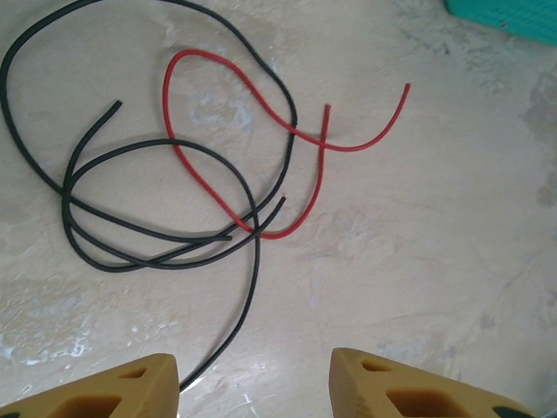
Input: What is the remaining forward travel for the fingers to reach the teal basket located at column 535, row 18, in cm?
Output: 29.5 cm.
Input: Give the horizontal offset in the image from the fingertips to the teal basket. I need it in cm.
Output: Right by 24.0 cm.
Input: To aim at the teal basket, must I shift up or down in what my camera sees?
Output: Up.
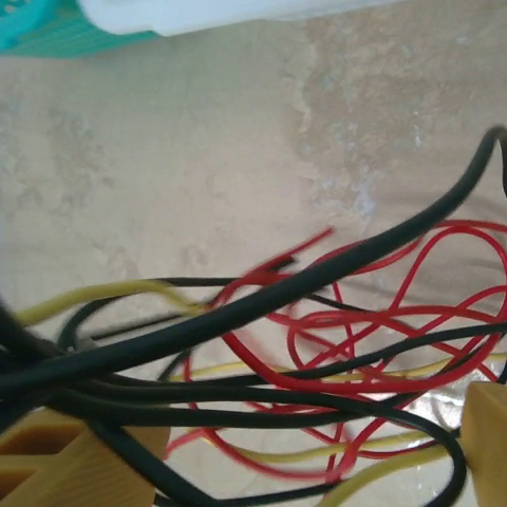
Input: What is the remaining forward travel for the fingers to reach the teal basket located at column 44, row 29, in cm?
Output: 17.7 cm.
Input: Give the horizontal offset in the image from the fingertips to the teal basket located at column 44, row 29. I need it in cm.
Output: Left by 14.5 cm.
Input: To aim at the teal basket located at column 44, row 29, must I shift up or down in what my camera sees?
Output: Up.
